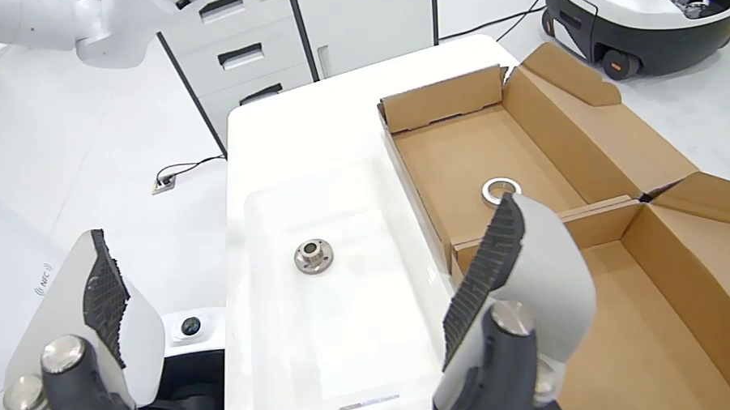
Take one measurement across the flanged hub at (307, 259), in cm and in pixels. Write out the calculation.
True size ≈ 5.6 cm
Endpoints: (295, 266), (331, 248)
Size in pixels = sqrt((331 - 295)^2 + (266 - 248)^2) = 40 px
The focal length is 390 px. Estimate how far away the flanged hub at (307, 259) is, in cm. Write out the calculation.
Depth = focal length * true size / size in pixels = 390 * 5.6 / 40 = 54.6 cm
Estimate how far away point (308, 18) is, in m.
1.019
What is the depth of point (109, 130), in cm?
247.5
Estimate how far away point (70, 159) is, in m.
2.376
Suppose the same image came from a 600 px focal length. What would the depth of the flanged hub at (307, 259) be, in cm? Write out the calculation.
Depth = focal length * true size / size in pixels = 600 * 5.6 / 40 = 84.0 cm
